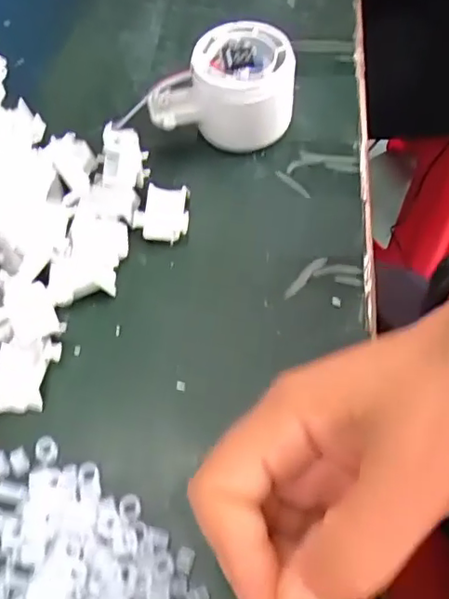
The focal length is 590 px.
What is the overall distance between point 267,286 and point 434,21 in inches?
19.99

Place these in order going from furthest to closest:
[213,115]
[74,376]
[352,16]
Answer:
1. [352,16]
2. [213,115]
3. [74,376]

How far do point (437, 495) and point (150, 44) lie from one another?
0.34 m

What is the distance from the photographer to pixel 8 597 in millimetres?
237

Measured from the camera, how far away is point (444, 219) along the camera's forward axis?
0.91 m

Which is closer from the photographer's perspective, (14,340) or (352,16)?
(14,340)

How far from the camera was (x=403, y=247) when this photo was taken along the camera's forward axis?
0.96 metres

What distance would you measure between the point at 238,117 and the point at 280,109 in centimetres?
2.4

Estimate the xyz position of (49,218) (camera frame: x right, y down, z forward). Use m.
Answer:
(-0.094, -0.044, 0.313)

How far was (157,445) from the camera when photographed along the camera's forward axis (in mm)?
272

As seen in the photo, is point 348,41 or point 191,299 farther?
point 348,41

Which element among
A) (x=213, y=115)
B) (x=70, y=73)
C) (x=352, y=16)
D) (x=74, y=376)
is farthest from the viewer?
(x=352, y=16)

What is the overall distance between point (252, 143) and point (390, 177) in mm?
1057

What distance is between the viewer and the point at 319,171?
0.34 meters

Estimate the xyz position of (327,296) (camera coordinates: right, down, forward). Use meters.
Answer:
(0.052, -0.003, 0.301)

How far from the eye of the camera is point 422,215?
35.57 inches

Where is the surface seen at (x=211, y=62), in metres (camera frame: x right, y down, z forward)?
(-0.007, -0.133, 0.321)

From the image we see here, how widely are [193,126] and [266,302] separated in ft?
0.39

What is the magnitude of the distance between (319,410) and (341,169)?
18.8 centimetres

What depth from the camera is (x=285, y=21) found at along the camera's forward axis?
0.41 metres

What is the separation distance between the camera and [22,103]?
1.161 feet

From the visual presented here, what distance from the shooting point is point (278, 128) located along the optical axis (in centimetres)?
34.1

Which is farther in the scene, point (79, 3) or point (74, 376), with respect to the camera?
point (79, 3)
